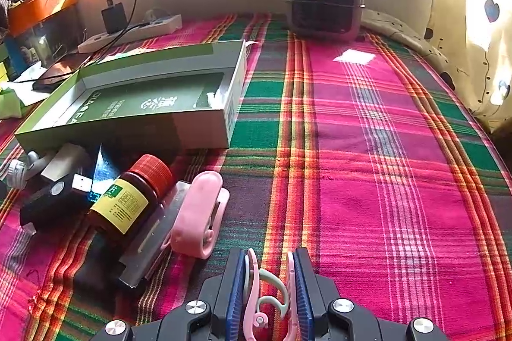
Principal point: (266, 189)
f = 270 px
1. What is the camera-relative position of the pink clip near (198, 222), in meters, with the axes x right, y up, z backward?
-0.034, -0.017, -0.131
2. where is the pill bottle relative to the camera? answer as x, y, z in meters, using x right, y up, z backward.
-0.079, -0.012, -0.129
